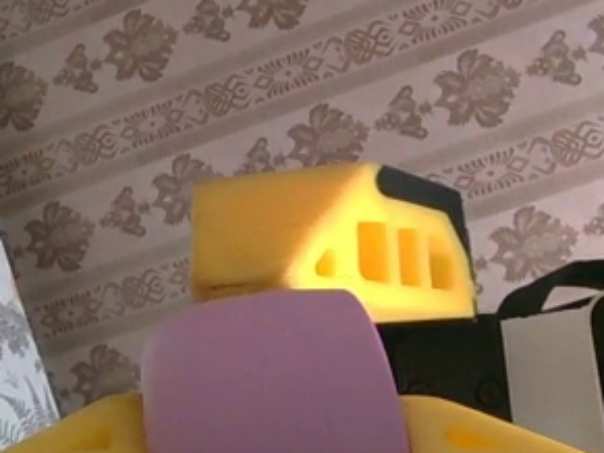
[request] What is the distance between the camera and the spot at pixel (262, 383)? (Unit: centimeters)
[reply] 7.9 centimeters
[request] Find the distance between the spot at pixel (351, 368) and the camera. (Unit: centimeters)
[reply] 8.1 centimeters
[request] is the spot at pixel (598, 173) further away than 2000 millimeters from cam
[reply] No
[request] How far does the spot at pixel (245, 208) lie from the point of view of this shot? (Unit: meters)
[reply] 0.131 meters
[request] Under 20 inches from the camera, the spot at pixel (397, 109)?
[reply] No
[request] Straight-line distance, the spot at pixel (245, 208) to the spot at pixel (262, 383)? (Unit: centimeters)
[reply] 5.5 centimeters
